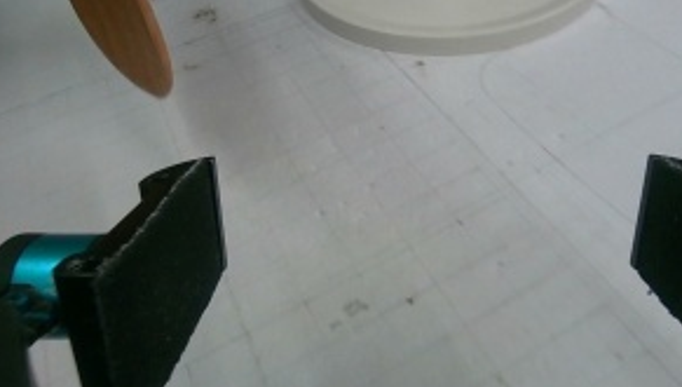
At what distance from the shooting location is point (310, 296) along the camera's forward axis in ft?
0.663

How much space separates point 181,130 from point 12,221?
3.45 inches

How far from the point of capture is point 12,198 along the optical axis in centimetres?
26.2

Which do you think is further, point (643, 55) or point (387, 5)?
point (387, 5)

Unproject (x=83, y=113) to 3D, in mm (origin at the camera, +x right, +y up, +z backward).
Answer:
(-145, 45, -295)

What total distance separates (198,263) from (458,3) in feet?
0.825

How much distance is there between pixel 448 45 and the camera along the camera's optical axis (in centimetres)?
27.5

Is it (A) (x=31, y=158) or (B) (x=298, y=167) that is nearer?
(B) (x=298, y=167)

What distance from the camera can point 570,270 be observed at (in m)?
0.190

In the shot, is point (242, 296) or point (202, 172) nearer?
point (202, 172)

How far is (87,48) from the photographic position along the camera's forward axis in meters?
0.338

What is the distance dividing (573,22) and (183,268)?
10.85 inches

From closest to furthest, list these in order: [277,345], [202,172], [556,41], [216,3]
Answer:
1. [202,172]
2. [277,345]
3. [556,41]
4. [216,3]

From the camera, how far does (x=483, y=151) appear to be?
0.233 meters

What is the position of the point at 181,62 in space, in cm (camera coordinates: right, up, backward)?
(-9.6, 8.0, -31.2)

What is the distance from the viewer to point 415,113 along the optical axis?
254mm

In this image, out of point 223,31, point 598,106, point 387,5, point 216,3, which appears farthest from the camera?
point 216,3

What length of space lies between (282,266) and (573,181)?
0.423 ft

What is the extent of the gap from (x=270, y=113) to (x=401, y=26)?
0.295 ft

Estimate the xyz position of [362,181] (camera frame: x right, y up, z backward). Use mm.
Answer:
(10, 6, -233)

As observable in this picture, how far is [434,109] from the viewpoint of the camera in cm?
25.5

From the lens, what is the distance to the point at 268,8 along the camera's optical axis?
1.102 feet

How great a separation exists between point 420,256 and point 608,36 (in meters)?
0.175
